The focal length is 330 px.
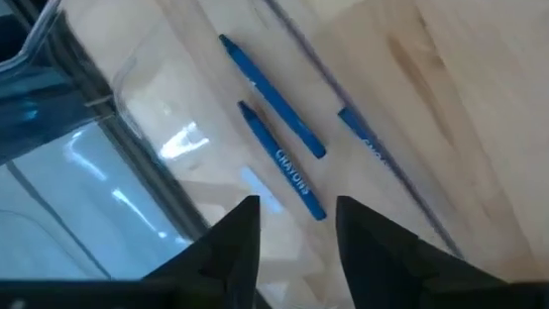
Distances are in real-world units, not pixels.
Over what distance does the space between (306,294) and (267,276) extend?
0.107 ft

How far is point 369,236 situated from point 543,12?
12.8 cm

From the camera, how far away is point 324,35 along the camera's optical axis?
0.165 meters

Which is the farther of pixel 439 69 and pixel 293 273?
pixel 293 273

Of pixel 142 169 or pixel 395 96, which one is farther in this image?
pixel 142 169

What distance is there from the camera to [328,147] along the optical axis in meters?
0.192

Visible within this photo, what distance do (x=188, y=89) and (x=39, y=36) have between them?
117mm

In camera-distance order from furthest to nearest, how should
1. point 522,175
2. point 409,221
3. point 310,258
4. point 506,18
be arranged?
point 310,258 → point 409,221 → point 522,175 → point 506,18

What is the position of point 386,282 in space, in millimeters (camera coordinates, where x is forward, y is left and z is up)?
(75, -25, -29)

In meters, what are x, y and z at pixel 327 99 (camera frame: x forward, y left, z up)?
(0.179, -0.029, 0.030)

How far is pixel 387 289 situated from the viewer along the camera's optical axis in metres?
0.074

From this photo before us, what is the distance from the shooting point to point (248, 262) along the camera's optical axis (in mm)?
75

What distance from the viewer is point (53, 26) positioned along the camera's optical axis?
0.719 ft

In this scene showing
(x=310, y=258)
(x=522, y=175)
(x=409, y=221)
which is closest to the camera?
(x=522, y=175)

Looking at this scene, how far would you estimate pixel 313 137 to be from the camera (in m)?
0.189

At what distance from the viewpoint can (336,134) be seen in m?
0.187

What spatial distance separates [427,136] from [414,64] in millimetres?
39

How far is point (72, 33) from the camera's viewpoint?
22.0cm

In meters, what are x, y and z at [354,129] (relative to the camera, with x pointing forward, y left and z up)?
(0.182, -0.044, 0.014)

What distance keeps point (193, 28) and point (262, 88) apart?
0.054 metres

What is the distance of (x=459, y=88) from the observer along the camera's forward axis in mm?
156

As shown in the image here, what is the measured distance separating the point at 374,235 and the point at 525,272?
168 millimetres

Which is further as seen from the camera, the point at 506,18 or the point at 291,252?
the point at 291,252
